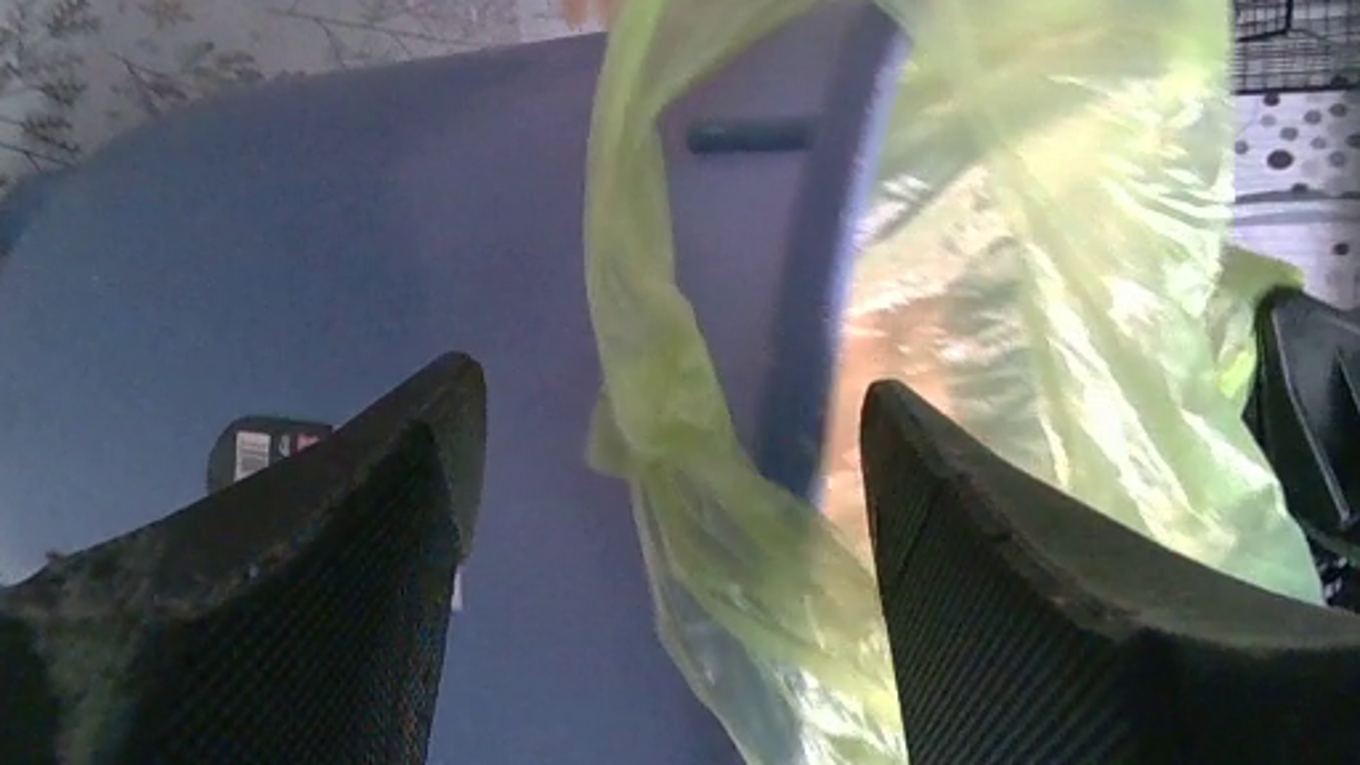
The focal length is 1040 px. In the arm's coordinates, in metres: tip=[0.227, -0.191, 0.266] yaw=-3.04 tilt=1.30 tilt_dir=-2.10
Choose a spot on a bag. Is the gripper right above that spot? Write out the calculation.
Bag: pixel (737, 508)
Spot straight below the gripper: (669, 390)
Error right in the picture ≈ -0.004 m
Error up in the picture ≈ -0.016 m
Picture right, in the arm's axes = (cos(yaw), sin(yaw)) = (cos(-3.04), sin(-3.04)) = (-0.995, -0.101)
Picture up, in the arm's axes = (-sin(yaw), cos(yaw)) = (0.101, -0.995)
Move = error right · picture right + error up · picture up = -0.004 · (-0.995, -0.101) + (-0.016) · (0.101, -0.995) = (0.002, 0.016) m
Goal = tip + move = (0.227, -0.191) + (0.002, 0.016) = (0.229, -0.175) m
Distance to move = √(0.002² + 0.016²) = 0.016 m
Lined up (within 0.02 m)? 0.016 < 0.02, so yes
